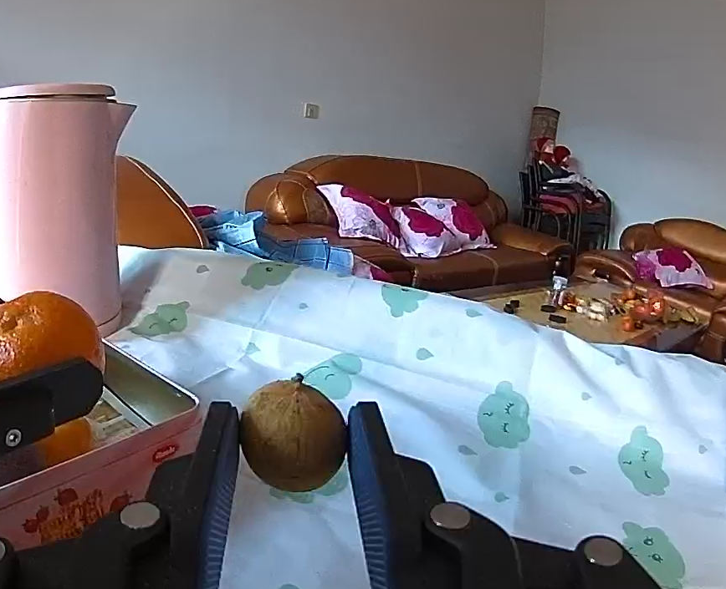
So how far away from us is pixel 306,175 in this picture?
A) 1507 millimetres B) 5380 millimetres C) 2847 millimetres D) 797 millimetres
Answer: C
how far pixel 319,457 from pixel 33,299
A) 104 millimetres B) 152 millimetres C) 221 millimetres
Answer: A
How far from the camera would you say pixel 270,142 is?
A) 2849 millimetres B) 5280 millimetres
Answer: A
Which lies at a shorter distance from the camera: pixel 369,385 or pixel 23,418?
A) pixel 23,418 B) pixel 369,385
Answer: A
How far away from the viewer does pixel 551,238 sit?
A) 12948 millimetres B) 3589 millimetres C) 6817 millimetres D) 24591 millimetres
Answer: B
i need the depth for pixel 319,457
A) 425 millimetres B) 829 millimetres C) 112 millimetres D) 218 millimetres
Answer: C
